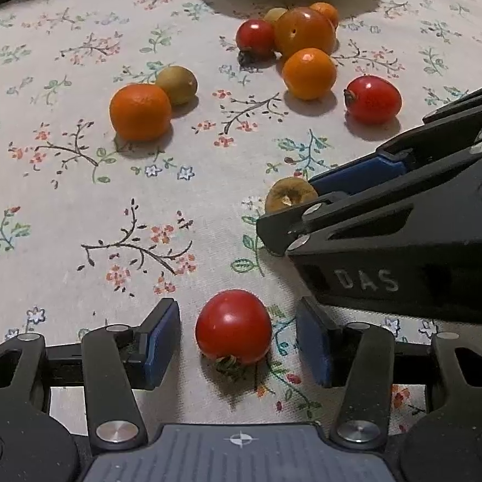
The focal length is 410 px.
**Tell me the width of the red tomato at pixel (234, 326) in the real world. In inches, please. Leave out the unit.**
1.1

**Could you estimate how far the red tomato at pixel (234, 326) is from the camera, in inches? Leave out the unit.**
5.5

